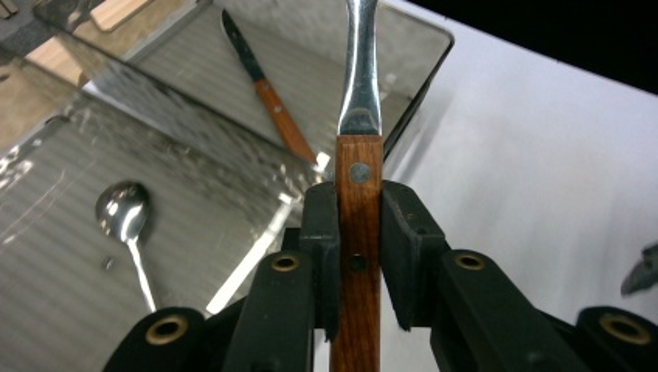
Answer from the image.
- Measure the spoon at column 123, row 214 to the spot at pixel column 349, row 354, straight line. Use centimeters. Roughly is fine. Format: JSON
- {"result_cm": 22}
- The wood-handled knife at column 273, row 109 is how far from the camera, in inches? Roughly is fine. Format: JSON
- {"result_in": 11}
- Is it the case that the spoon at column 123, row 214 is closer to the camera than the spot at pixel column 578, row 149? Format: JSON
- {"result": true}
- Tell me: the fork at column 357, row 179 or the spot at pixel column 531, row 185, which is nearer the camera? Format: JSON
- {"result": "fork at column 357, row 179"}
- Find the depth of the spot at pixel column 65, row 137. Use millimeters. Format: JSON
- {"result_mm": 273}
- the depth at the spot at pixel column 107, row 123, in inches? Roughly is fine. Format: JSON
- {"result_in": 11}
